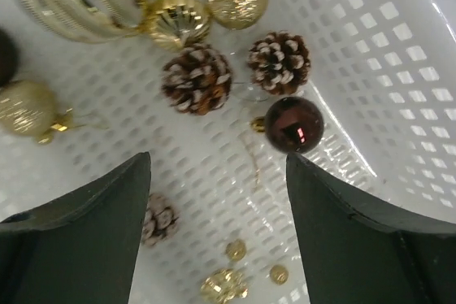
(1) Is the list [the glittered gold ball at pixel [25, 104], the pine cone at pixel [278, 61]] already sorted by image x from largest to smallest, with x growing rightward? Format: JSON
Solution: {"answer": "no"}
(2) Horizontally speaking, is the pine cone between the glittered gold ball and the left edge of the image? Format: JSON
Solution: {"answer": "no"}
